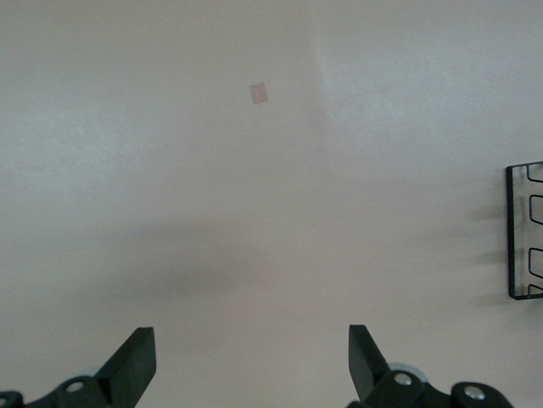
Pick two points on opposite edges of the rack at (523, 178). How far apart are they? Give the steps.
Physical span ≈ 22.7 cm
Opposite edges: (524, 164), (524, 298)
Span in pixels = 298 - 164 = 134 px
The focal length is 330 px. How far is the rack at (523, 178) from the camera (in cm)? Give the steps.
Distance = focal length × physical span / span in pixels = 330 × 22.7 / 134 = 55.9 cm
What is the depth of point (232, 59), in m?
0.510
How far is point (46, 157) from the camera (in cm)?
53.8
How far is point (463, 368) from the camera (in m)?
0.578
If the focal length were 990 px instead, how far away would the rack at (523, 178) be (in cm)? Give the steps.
Distance = focal length × physical span / span in pixels = 990 × 22.7 / 134 = 167.7 cm
